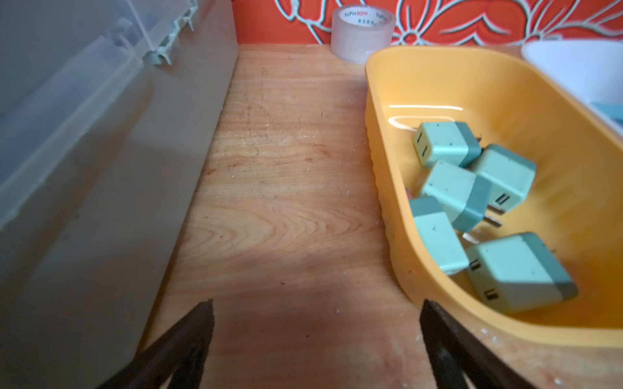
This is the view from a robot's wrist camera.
Robot, how far forward along the gripper's axis is the yellow tray seen at (381,111) from your fingertips? No need to be exact.
11 cm

From the end effector's own viewpoint, up or down to point at the yellow tray seen at (381,111)?
Up

lateral offset of the yellow tray seen at (381,111) from the gripper fingers? No need to be exact.
Right by 5 cm

